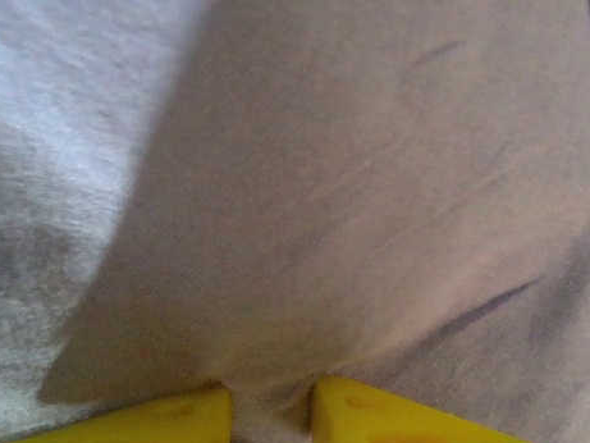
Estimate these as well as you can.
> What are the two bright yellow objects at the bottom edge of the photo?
They are the fingers of a gripper.
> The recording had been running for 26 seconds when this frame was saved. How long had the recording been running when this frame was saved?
26 seconds
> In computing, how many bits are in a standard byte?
Eight bits
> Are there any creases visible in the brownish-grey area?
Yes, there are creases
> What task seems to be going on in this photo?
Handling fabric, perhaps folding it
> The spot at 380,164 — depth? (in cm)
about 8.5 cm
